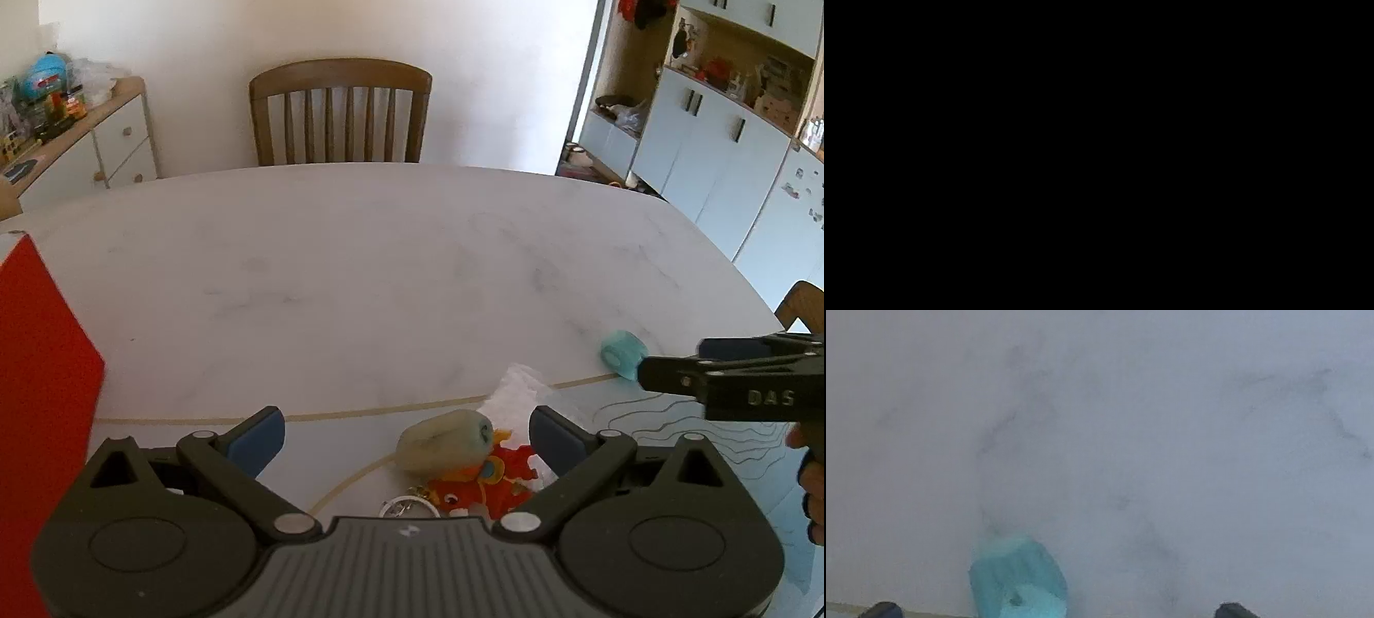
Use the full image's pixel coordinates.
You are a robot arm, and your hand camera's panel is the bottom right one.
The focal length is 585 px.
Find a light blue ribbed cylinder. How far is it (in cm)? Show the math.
Location: (1017, 589)
Endpoints: (972, 600), (1066, 581)
Span in pixels = sqrt((1066 - 972)^2 + (600 - 581)^2) = 96 px
Physical span: about 3.1 cm
Distance from the camera = focal length * physical span / span in pixels = 585 * 3.1 / 96 = 18.9 cm
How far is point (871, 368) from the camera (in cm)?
31.3
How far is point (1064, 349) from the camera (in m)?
0.298
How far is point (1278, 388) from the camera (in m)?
0.257
